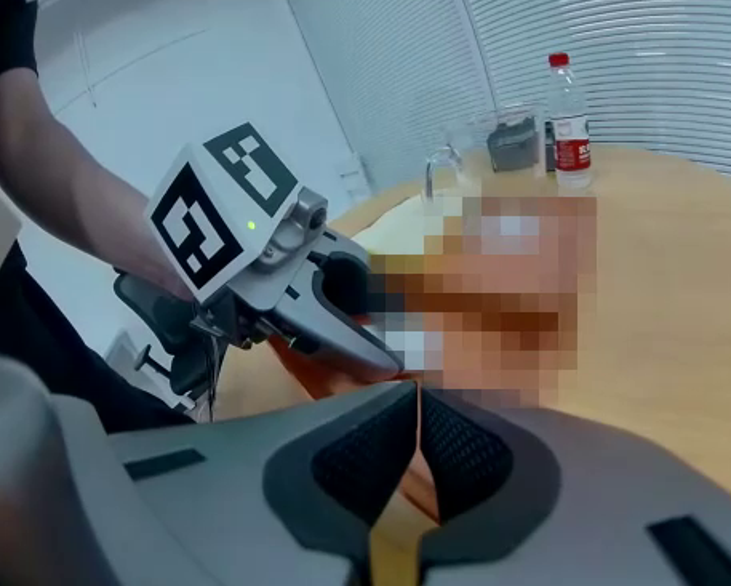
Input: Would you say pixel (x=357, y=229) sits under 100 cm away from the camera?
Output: yep
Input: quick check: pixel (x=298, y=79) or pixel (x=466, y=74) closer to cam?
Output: pixel (x=466, y=74)
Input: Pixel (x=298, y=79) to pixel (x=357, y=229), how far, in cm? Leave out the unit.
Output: 151.3
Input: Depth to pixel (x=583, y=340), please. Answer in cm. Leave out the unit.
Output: 14.3
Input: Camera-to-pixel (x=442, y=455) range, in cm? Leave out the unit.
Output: 9.0
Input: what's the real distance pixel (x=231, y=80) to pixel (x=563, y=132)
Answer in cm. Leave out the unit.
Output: 193.1
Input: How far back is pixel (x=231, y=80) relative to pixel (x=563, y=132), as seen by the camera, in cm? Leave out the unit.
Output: 96.7
